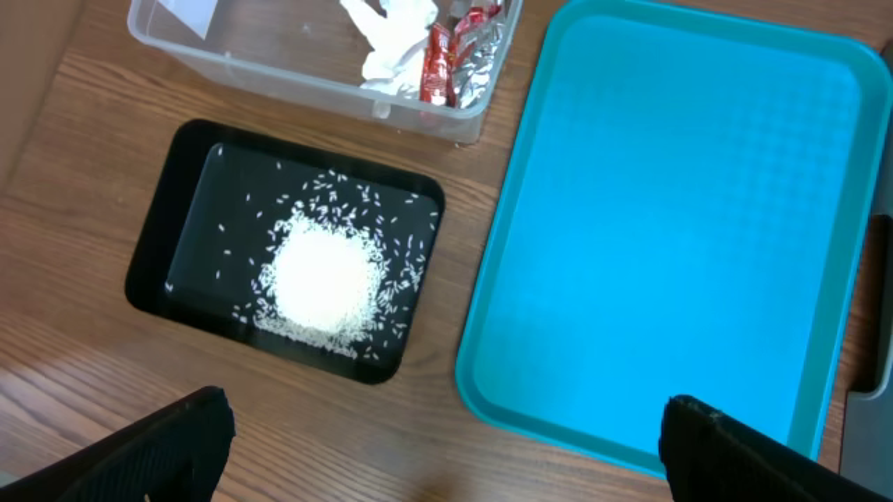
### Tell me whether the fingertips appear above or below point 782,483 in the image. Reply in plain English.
The fingertips appear above point 782,483 in the image.

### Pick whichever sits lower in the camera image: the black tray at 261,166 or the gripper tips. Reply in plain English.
In the camera image, the gripper tips appear lower than the black tray at 261,166.

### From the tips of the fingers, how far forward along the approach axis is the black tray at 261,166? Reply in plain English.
Around 37.2 cm forward.

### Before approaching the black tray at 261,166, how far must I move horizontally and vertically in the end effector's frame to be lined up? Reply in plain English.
Go 18.7 cm left and 4.9 cm down.

